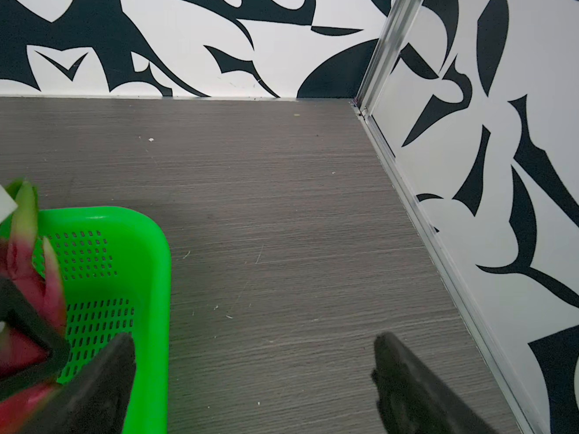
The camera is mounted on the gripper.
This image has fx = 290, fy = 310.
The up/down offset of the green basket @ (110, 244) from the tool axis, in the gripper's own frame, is 10 centimeters down.
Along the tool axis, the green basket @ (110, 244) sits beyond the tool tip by 18 centimeters.
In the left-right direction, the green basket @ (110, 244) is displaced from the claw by 14 centimeters to the left.
